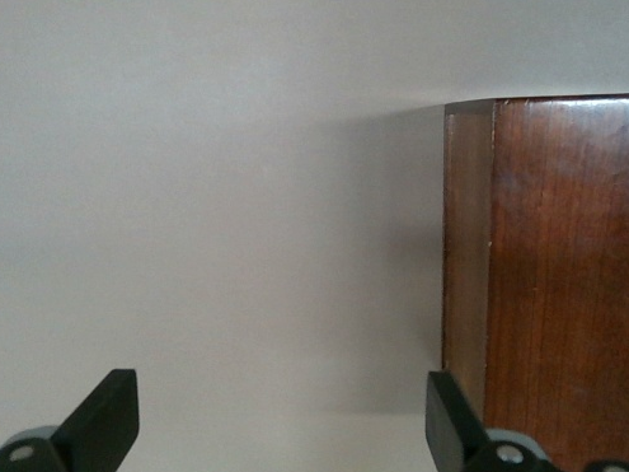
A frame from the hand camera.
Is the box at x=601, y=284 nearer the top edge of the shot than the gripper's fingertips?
Yes.

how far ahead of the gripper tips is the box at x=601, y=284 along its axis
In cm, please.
Close to 22.6 centimetres.

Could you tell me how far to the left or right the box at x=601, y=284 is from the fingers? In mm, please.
Around 241 millimetres right.

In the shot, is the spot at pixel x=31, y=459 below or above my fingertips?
The spot at pixel x=31, y=459 appears below the fingertips in the shot.

